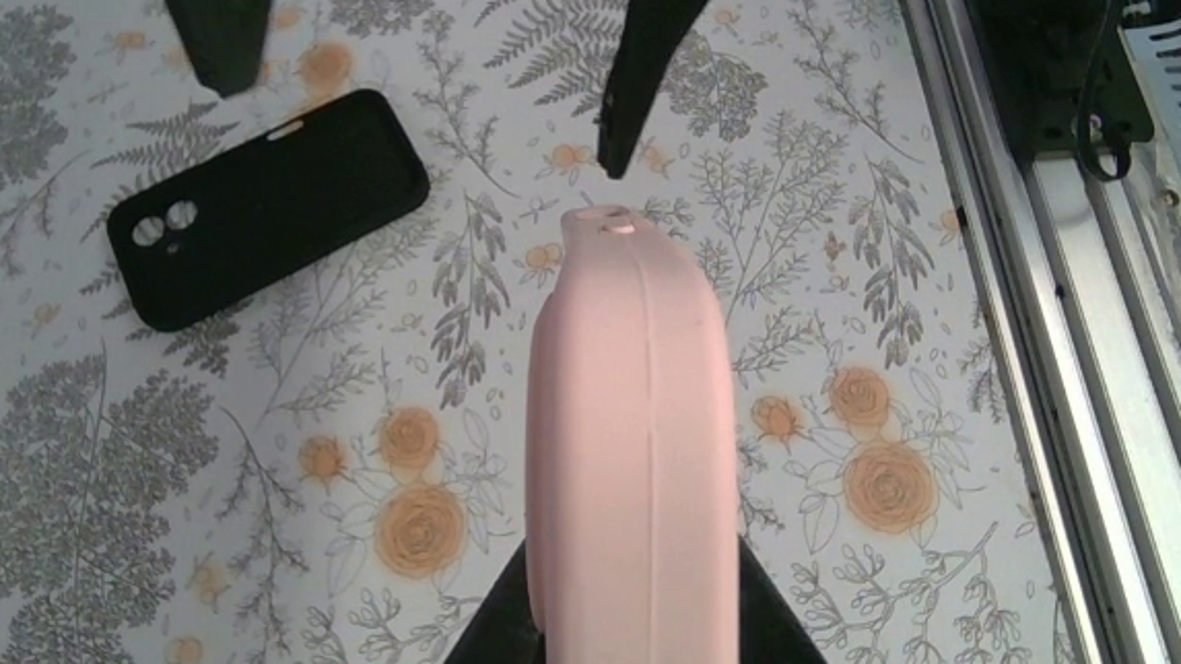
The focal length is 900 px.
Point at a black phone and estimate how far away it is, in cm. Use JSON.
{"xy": [213, 234], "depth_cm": 44.1}
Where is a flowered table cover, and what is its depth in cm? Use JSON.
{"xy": [116, 539], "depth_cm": 38.6}
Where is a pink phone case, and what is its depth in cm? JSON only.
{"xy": [631, 444], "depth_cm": 6.6}
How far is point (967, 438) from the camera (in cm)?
39.4
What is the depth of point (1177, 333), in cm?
40.7
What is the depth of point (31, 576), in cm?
38.1
